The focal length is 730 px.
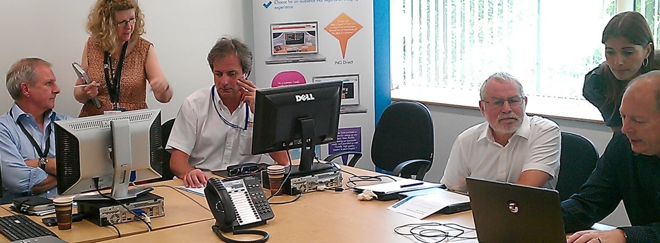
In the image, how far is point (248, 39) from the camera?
5441mm

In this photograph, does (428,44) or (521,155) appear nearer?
(521,155)

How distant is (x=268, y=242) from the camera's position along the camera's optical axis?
2480mm

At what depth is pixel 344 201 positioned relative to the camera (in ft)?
9.91

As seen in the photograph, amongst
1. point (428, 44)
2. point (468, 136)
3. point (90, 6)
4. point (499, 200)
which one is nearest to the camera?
point (499, 200)

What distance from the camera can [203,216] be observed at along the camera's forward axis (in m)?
2.83

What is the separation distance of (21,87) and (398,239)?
90.4 inches

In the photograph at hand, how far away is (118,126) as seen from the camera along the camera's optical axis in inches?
108

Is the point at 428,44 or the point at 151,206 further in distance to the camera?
the point at 428,44

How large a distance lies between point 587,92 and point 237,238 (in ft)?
6.91

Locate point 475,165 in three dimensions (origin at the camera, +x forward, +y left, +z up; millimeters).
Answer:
(3291, -654, -200)

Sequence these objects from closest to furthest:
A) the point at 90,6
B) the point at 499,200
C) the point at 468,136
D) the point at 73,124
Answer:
the point at 499,200
the point at 73,124
the point at 468,136
the point at 90,6

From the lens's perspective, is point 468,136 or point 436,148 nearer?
point 468,136

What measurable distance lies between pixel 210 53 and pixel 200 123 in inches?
14.4

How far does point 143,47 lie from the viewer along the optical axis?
4.38 meters

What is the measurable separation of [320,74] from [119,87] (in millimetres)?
1457

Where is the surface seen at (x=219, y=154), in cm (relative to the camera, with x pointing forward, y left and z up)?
(374, 57, -17)

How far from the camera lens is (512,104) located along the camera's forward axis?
10.3 feet

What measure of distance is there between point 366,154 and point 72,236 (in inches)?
118

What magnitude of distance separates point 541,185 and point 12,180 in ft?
8.01

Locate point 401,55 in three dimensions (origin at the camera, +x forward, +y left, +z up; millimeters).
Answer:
(5898, -578, 531)

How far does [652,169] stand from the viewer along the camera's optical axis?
2.33 meters

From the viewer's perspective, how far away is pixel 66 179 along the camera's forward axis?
2.72m
